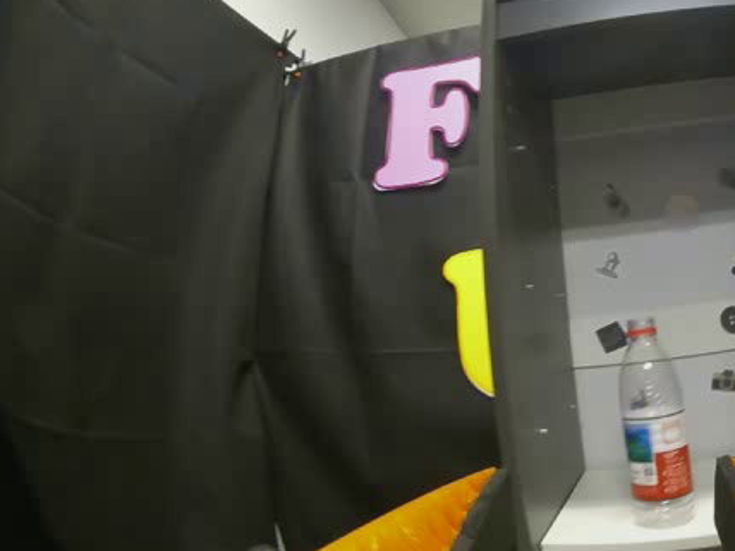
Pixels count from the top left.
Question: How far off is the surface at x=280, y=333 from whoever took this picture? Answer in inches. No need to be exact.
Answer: About 47 in

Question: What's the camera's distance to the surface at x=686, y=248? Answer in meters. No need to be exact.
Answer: About 0.64 m

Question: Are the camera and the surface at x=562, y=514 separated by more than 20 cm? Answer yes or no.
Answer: Yes

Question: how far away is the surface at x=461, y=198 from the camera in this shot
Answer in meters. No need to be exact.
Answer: About 1.03 m

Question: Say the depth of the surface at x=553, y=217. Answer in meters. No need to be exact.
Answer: About 0.69 m

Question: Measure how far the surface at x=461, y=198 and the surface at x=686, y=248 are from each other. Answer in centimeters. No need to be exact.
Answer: About 48 cm

